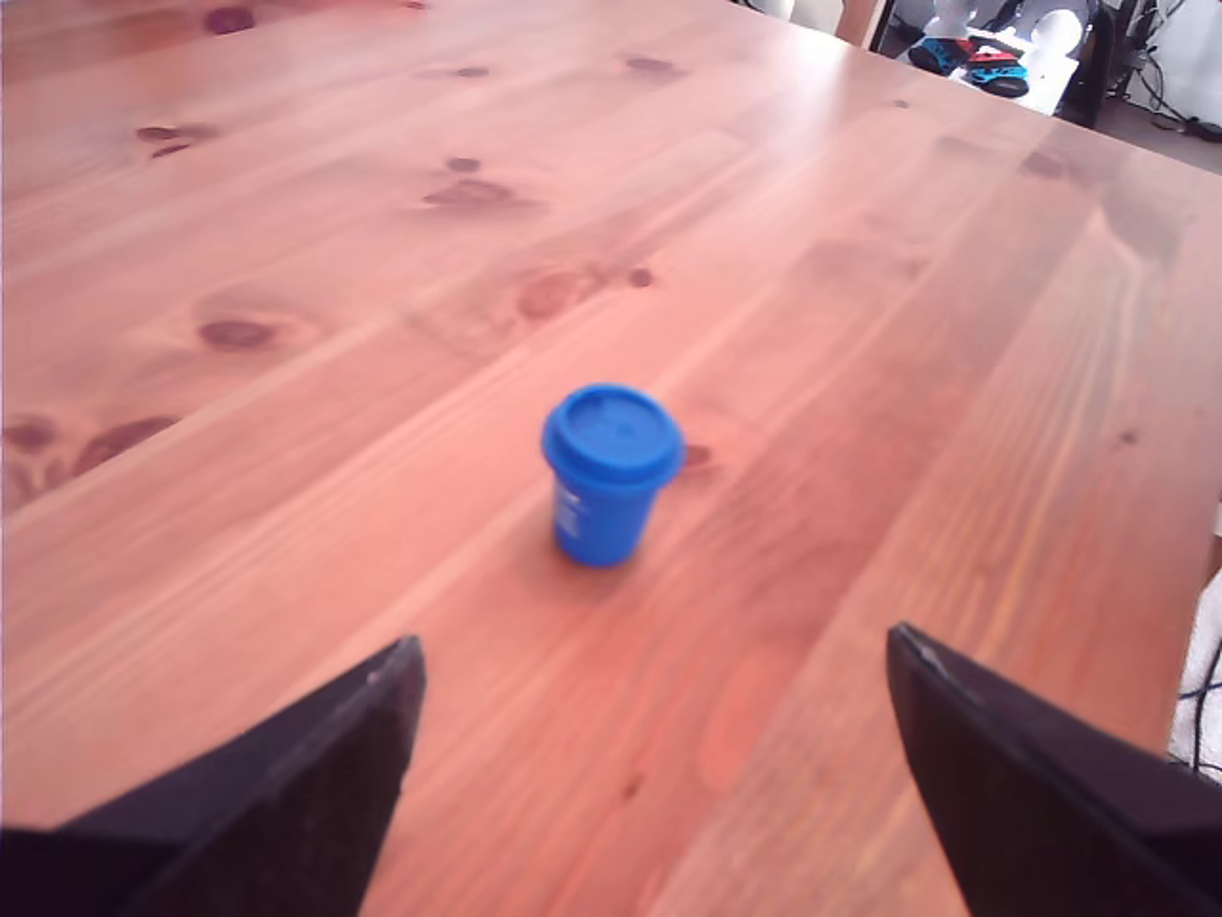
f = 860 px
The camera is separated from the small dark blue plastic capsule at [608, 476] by 20.8cm.
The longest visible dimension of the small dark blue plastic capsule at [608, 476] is 4.9cm.
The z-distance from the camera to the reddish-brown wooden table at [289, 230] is 33.5cm.
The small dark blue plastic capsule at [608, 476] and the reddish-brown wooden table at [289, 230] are 20.2cm apart.
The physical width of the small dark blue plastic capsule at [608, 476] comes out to 3.1cm.
